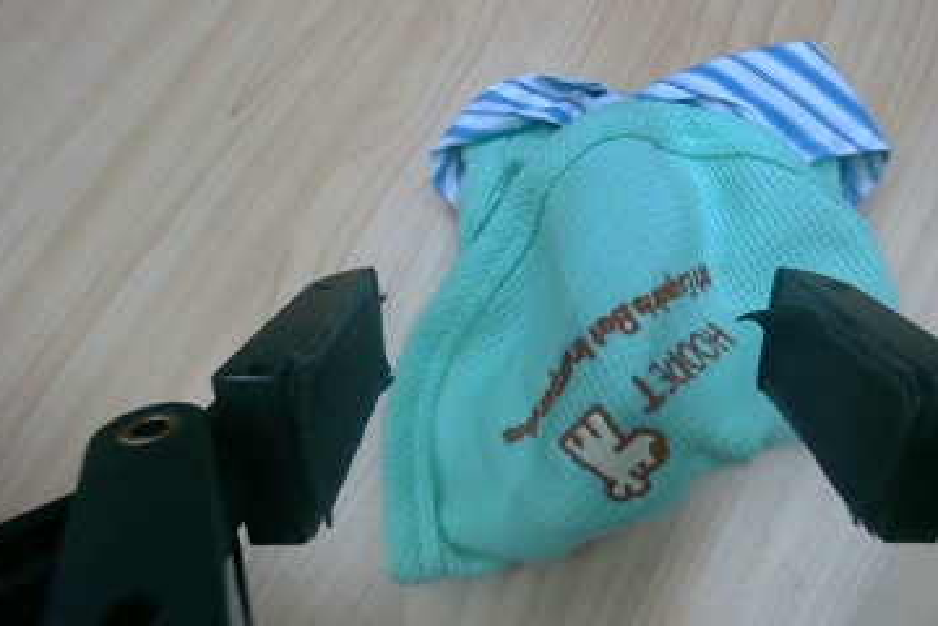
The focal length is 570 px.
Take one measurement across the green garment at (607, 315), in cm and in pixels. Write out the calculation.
Physical size ~ 11.1 cm
Opposite edges: (552, 128), (663, 506)
Apparent size = sqrt((663 - 552)**2 + (506 - 128)**2) = 394 px
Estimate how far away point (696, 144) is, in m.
0.16
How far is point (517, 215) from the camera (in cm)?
17.3
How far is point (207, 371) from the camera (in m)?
0.20
